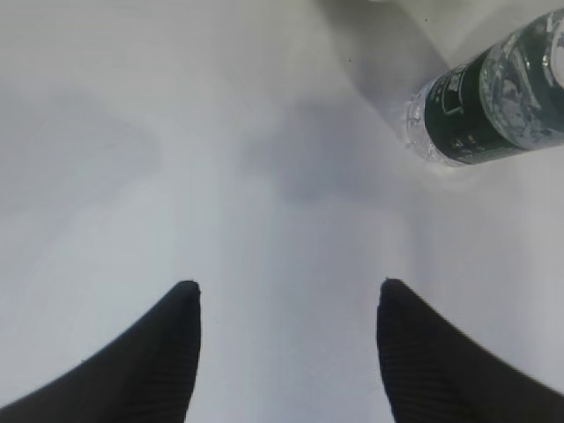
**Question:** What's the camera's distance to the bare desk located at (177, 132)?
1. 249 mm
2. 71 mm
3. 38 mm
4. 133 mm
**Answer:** 1

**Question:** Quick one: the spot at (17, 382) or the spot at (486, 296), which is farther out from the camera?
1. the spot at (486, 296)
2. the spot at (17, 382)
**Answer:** 1

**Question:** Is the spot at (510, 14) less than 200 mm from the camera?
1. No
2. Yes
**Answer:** 1

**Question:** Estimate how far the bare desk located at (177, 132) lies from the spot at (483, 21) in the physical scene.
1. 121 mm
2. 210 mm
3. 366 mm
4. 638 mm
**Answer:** 2

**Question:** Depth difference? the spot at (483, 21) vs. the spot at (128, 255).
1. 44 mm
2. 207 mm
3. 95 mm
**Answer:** 1

